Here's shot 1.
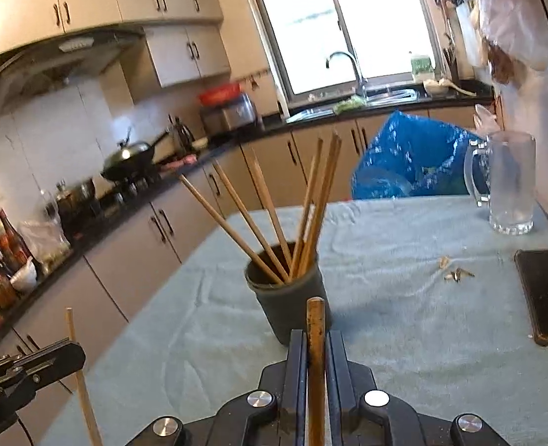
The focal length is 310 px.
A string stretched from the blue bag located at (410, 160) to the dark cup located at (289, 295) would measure 65.8 centimeters.
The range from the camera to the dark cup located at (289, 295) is 29.5 centimeters.
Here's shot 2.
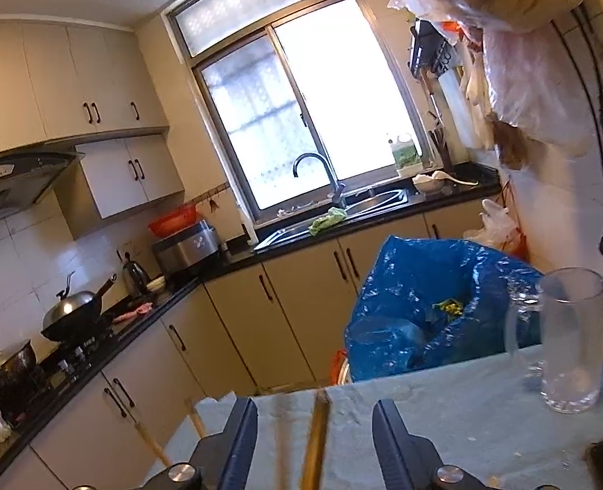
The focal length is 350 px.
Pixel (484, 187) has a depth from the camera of 118.6 centimeters.
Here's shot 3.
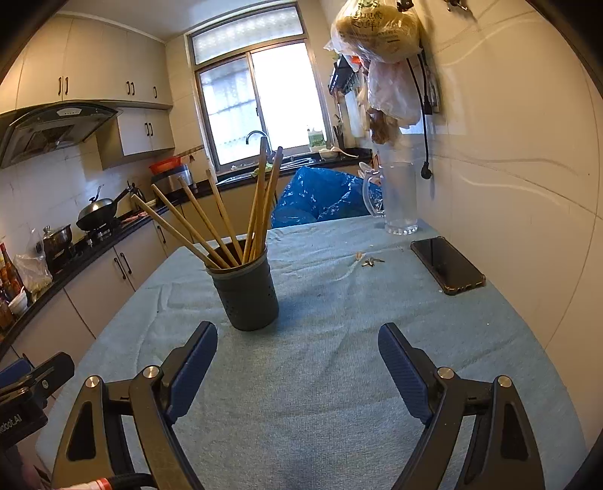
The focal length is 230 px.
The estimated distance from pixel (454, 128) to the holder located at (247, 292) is 59.6 centimeters.
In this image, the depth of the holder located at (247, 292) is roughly 26.8 centimeters.
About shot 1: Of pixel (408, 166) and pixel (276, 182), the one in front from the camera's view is pixel (408, 166).
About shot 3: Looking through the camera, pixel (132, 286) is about 103.1 centimeters away.
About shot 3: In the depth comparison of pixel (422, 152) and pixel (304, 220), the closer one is pixel (422, 152).
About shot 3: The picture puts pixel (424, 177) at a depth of 61.5 centimeters.
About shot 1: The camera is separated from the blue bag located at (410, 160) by 78.2 centimeters.
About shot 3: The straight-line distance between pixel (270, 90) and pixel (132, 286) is 193.6 centimeters.
